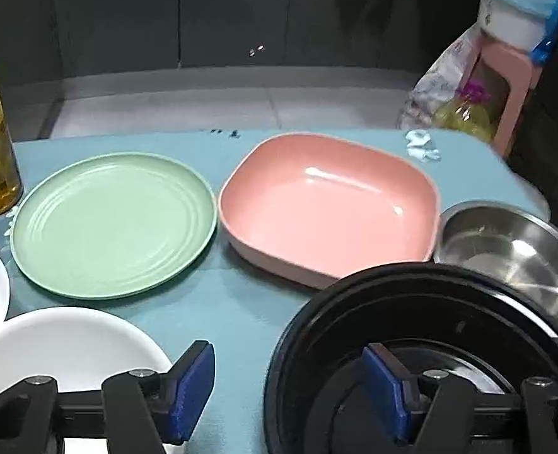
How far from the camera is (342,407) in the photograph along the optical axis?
234 millimetres

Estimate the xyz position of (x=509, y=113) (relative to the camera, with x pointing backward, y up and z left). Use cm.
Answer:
(-101.0, 27.2, -54.6)

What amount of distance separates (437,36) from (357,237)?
1461 millimetres

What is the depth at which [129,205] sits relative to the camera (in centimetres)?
33.3

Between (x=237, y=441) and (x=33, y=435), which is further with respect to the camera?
(x=237, y=441)

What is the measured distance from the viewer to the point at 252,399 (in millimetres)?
234

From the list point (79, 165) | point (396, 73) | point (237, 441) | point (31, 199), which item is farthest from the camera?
point (396, 73)

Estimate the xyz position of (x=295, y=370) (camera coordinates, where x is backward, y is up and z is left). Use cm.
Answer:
(-20.4, -6.4, -0.7)

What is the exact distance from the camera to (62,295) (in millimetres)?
260

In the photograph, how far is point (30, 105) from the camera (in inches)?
44.09

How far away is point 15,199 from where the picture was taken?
0.328 meters

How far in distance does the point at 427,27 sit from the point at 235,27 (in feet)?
2.160

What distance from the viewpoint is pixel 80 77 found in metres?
1.413

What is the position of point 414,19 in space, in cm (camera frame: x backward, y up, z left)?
(-145.7, 70.8, -45.7)

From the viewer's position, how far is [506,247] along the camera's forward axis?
32.8 centimetres

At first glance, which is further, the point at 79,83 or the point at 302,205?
the point at 79,83

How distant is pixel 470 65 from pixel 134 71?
1030 millimetres

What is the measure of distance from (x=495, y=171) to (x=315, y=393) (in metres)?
0.297

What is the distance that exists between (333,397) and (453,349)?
0.253 feet

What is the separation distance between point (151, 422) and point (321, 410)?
0.165 metres

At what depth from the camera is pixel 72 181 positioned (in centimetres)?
34.4

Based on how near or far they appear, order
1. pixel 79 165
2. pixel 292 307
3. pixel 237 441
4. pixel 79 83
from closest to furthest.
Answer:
pixel 237 441, pixel 292 307, pixel 79 165, pixel 79 83
